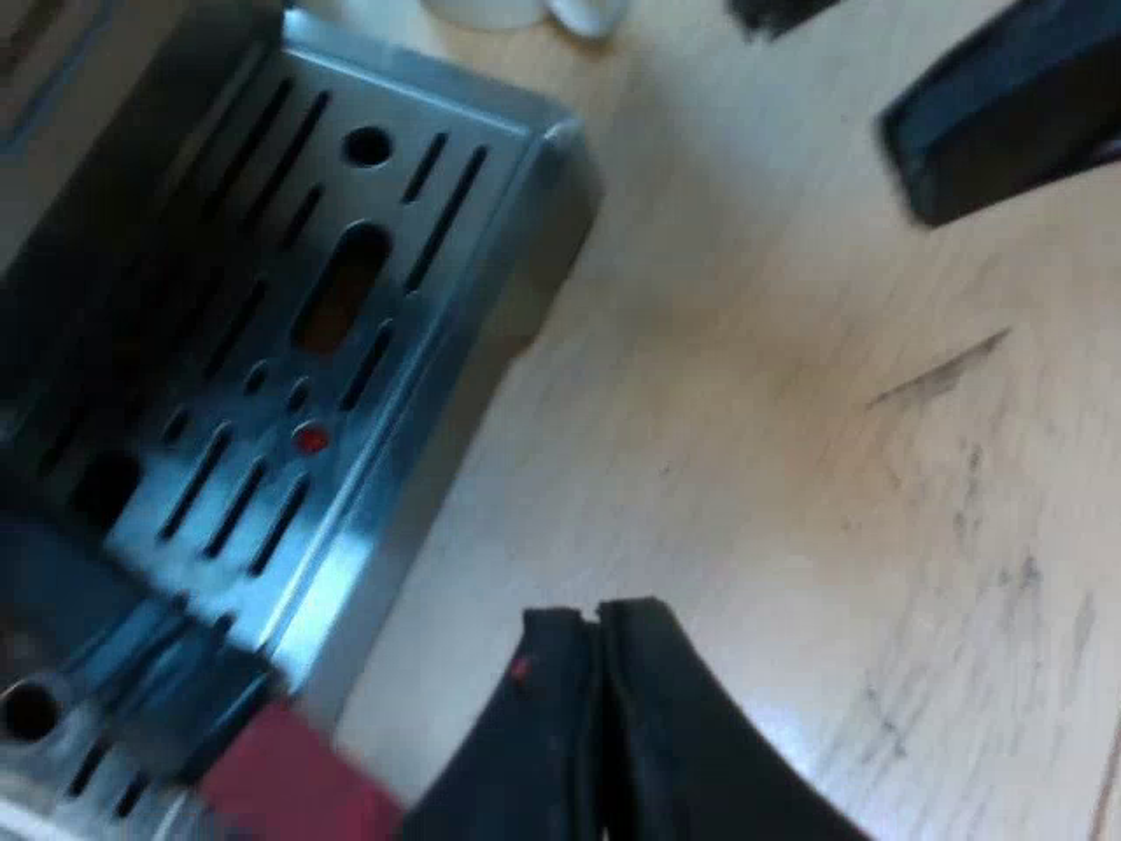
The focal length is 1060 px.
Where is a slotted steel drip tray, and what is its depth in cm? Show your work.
Position in the image: (258, 340)
Opposite edges: (132, 569), (402, 51)
Apparent size = √((402 - 132)² + (569 - 51)²) = 584 px
Physical size ≈ 21.4 cm
Distance = focal length × physical size / apparent size = 1060 × 21.4 / 584 = 38.8 cm
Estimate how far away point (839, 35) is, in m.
0.475
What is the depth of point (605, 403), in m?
0.410
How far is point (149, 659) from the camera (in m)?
0.318
